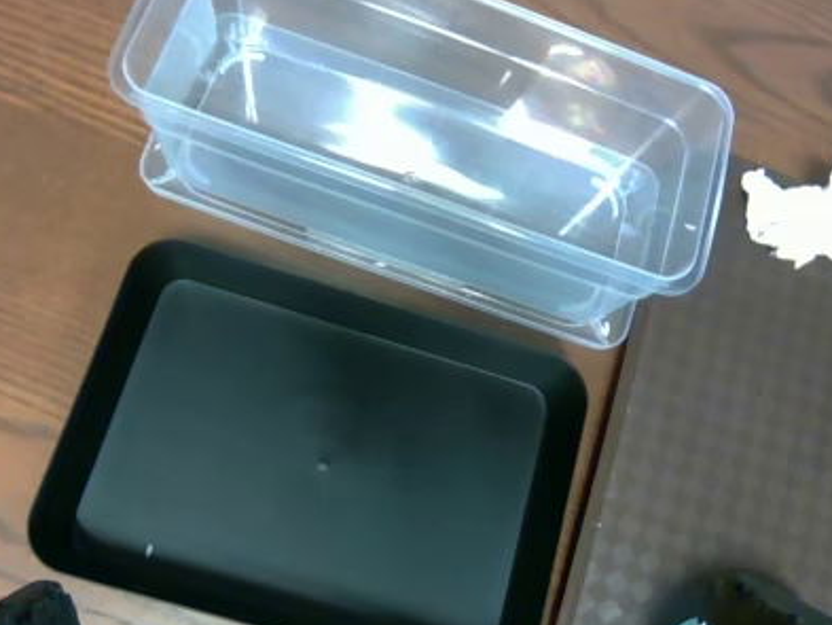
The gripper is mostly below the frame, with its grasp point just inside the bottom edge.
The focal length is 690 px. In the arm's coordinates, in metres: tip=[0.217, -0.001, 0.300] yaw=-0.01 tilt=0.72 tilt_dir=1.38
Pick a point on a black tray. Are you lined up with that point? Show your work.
Black tray: pixel (312, 467)
Spot straight below the gripper: (298, 561)
Offset right in the image ~ 0.005 m
Offset up in the image ~ 0.052 m
Image right, in the arm's axes = (cos(yaw), sin(yaw)) = (cos(-0.01), sin(-0.01)) = (1.000, -0.010)
Image up, in the arm's axes = (-sin(yaw), cos(yaw)) = (0.010, 1.000)
Move = offset right * image right + offset up * image up = 0.005 * (1.000, -0.010) + 0.052 * (0.010, 1.000) = (0.006, 0.052) m
Goal = tip + move = (0.217, -0.001) + (0.006, 0.052) = (0.223, 0.051) m
Distance to move = sqrt(0.006**2 + 0.052**2) = 0.052 m
Lined up (within 0.02 m)? 0.052 >= 0.02, so no
